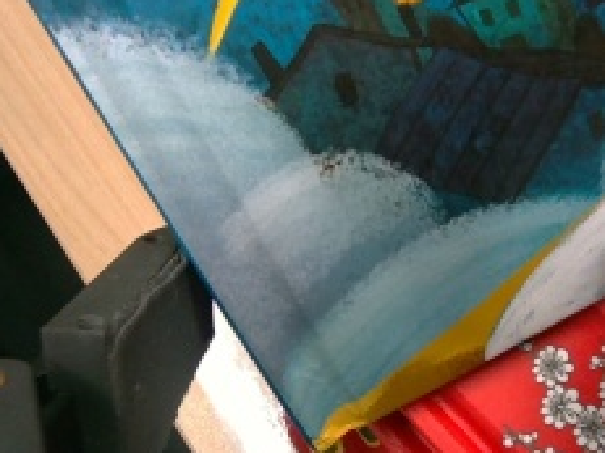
Are the camera and the surface at column 268, row 415 separated by more than 20 centimeters? Return a boolean. Answer: False
If you measured straight from the surface at column 394, row 339 to the surface at column 412, row 30 with a ruler, what would you get? Answer: Approximately 4.6 centimeters.
camera to the surface at column 132, row 229 longer than camera to the surface at column 530, row 433? Return a boolean. Answer: True
In this picture, how far from the camera is the surface at column 540, row 79? Answer: Approximately 8.0 centimeters.
